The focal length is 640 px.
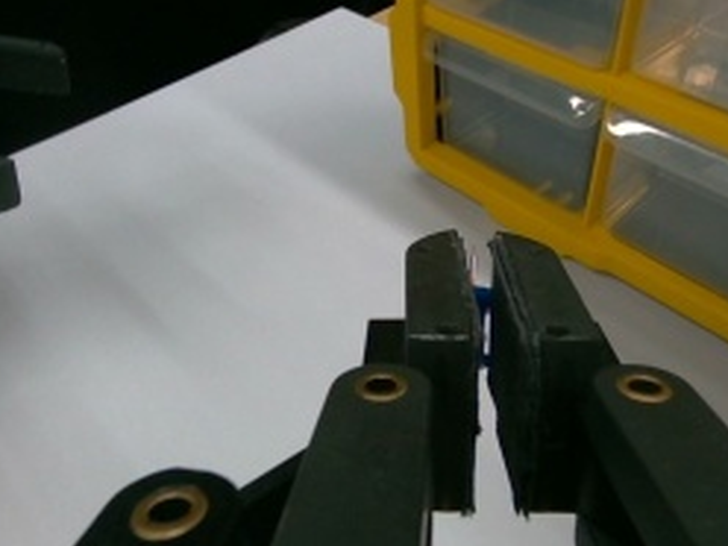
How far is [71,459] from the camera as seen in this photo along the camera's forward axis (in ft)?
1.031

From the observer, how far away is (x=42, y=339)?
0.369m

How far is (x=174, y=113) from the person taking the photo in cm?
52.0

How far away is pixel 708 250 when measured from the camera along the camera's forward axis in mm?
298

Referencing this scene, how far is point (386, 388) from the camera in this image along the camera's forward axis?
0.239 feet

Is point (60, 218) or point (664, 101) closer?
point (664, 101)

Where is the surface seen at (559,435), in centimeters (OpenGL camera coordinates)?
(2.3, -1.9, -7.5)

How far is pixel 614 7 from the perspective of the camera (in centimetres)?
25.9

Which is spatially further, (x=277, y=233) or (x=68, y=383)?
(x=277, y=233)

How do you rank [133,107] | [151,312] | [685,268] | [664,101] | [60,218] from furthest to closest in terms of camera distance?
[133,107]
[60,218]
[151,312]
[685,268]
[664,101]

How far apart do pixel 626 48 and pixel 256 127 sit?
30.1cm

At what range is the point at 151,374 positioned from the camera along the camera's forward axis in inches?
13.52

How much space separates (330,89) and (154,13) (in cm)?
91.9

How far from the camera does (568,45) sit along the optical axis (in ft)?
0.946

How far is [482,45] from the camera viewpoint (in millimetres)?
323

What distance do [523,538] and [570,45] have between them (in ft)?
0.720

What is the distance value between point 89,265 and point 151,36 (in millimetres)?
1037

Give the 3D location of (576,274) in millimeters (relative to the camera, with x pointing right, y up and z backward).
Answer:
(121, -1, -353)

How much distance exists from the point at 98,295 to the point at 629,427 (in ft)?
1.224

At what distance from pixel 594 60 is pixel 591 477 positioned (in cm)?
25.4

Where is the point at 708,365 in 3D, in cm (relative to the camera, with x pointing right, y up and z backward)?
(17.2, -4.6, -30.4)

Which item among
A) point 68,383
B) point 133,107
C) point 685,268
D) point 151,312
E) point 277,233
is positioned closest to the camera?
point 685,268

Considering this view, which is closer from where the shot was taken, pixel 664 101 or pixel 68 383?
pixel 664 101
